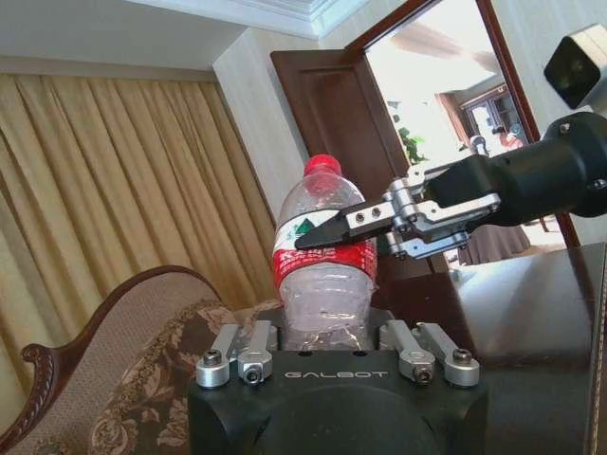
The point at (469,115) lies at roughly 2.71 m from the camera.
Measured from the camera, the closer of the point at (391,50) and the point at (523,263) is the point at (523,263).
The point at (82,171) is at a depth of 2.18 m.
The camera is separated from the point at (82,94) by 2.29 m.
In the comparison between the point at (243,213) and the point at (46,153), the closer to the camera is the point at (46,153).
